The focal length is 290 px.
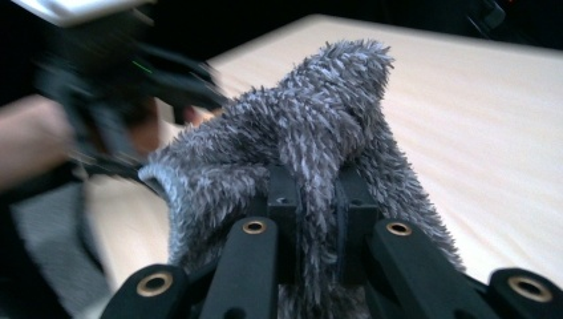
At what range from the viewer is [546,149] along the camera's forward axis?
0.276m

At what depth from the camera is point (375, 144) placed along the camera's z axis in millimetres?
100

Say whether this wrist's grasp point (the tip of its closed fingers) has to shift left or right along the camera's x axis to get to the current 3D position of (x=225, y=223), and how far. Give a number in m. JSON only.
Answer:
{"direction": "left", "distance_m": 0.026}

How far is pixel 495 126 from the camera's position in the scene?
31.2 centimetres

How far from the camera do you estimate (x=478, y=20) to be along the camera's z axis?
56.95 inches

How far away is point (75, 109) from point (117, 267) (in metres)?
0.157

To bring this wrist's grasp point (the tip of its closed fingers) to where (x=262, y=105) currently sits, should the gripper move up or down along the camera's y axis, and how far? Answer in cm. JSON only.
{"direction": "up", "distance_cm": 2.6}

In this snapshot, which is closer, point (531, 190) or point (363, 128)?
point (363, 128)

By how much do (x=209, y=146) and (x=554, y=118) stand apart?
0.380m

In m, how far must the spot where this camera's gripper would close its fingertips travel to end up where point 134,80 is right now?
0.152

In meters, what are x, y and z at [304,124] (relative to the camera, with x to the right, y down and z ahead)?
(0.007, -0.011, 0.088)

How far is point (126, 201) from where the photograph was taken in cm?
33.0

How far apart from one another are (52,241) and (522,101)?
5.536ft

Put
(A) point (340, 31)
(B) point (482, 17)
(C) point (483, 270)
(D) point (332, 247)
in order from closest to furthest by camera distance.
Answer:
1. (D) point (332, 247)
2. (C) point (483, 270)
3. (A) point (340, 31)
4. (B) point (482, 17)

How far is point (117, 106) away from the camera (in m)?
0.191

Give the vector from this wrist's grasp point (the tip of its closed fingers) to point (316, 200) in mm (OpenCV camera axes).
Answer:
(1, 3, -30)

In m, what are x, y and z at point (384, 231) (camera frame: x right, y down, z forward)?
(0.025, 0.017, 0.069)

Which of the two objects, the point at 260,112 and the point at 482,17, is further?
the point at 482,17

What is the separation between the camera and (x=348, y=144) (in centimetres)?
9.1

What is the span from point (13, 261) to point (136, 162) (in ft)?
1.216

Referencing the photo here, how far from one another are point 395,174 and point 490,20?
182.1cm

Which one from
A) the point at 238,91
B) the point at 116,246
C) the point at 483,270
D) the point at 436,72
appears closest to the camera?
the point at 483,270

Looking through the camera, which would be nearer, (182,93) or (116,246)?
(182,93)

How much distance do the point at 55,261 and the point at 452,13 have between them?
6.919 feet

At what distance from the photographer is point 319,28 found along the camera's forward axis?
0.654 metres

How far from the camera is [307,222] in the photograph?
0.270 ft

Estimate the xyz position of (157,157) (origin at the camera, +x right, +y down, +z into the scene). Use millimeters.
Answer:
(-42, -1, 97)
